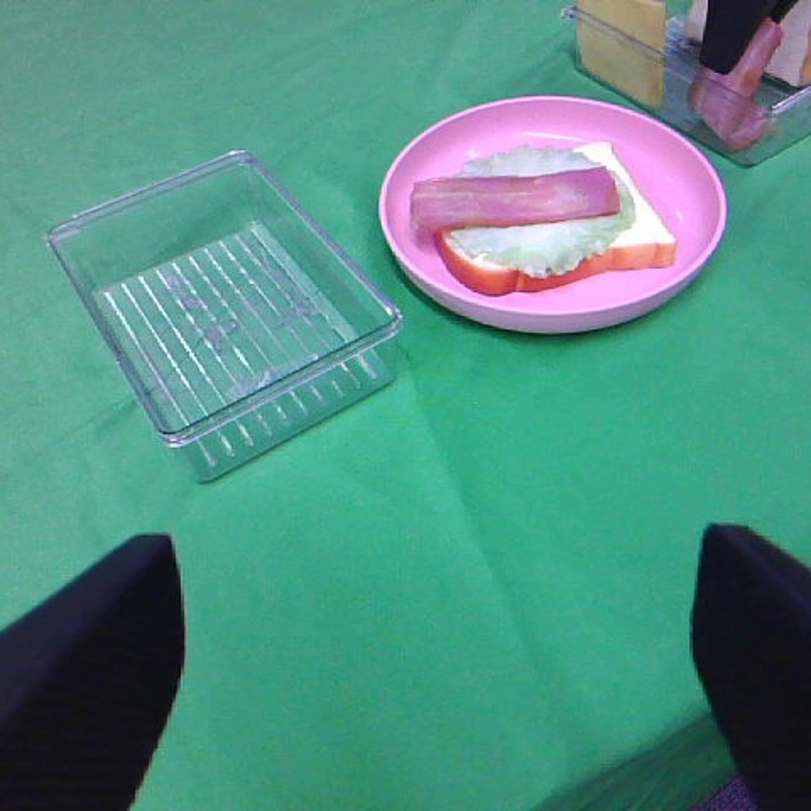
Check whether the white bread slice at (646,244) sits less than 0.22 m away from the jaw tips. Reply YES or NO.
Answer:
NO
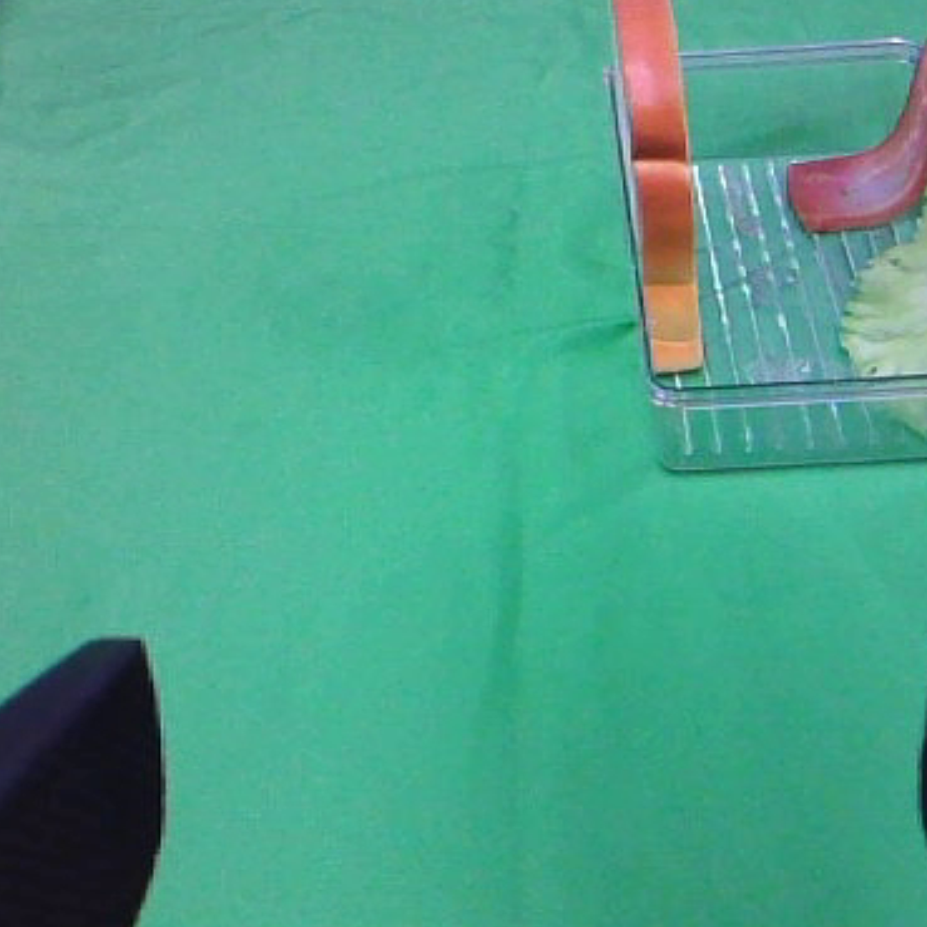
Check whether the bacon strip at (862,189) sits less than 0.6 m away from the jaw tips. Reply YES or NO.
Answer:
YES
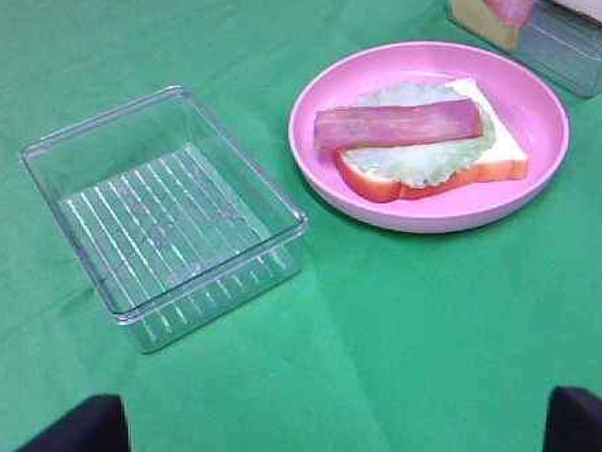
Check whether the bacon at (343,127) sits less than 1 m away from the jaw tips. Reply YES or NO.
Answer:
YES
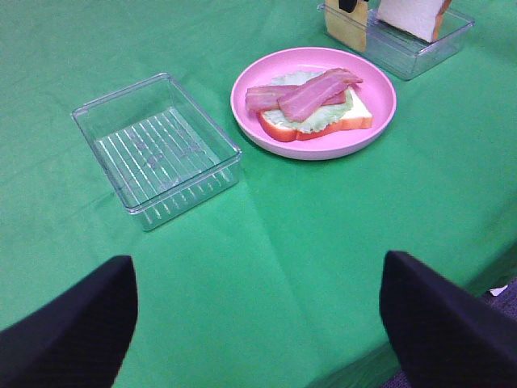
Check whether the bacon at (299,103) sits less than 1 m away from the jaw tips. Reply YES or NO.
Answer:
YES
